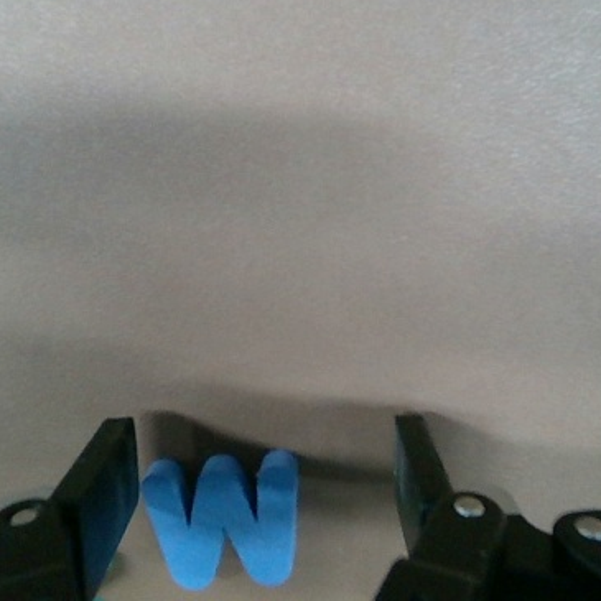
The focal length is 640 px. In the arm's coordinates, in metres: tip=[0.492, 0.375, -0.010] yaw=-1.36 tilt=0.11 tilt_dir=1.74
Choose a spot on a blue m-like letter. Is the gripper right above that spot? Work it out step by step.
Blue m-like letter: pixel (257, 522)
Going straight down, the gripper lands at: (264, 440)
Error right in the image ~ 0.000 m
Error up in the image ~ -0.013 m
Image right, in the arm's axes = (cos(yaw), sin(yaw)) = (cos(-1.36), sin(-1.36)) = (0.209, -0.978)
Image up, in the arm's axes = (-sin(yaw), cos(yaw)) = (0.978, 0.209)
Move = error right * image right + error up * image up = 0.000 * (0.209, -0.978) + (-0.013) * (0.978, 0.209) = (-0.013, -0.003) m
New position = tip + move = (0.492, 0.375) + (-0.013, -0.003) = (0.479, 0.372) m
Length of the move = sqrt((-0.013)**2 + (-0.003)**2) = 0.013 m
Lined up (within 0.02 m)? 0.013 < 0.02, so yes
